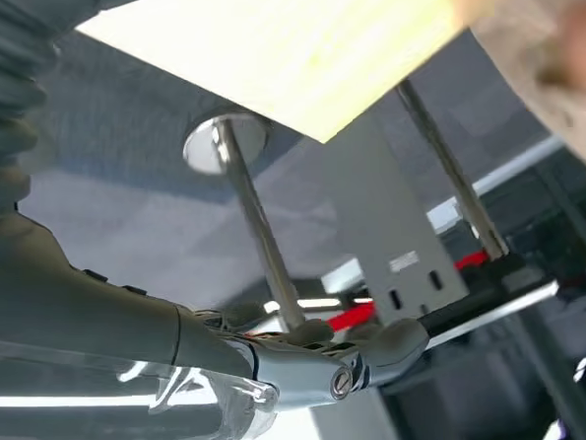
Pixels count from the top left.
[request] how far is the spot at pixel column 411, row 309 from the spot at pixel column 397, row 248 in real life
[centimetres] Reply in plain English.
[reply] The segment joining the spot at pixel column 397, row 248 and the spot at pixel column 411, row 309 has a length of 14.5 centimetres.
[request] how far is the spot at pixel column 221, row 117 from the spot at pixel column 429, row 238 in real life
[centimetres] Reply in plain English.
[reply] The segment joining the spot at pixel column 429, row 238 and the spot at pixel column 221, row 117 has a length of 91.6 centimetres.
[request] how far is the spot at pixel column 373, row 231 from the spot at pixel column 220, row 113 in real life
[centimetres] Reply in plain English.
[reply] The segment joining the spot at pixel column 220, row 113 and the spot at pixel column 373, row 231 has a length of 81.4 centimetres.
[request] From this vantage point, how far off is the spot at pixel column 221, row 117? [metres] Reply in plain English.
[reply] The distance between the lens and the spot at pixel column 221, row 117 is 1.542 metres.
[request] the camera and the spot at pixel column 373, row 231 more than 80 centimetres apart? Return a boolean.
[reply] True
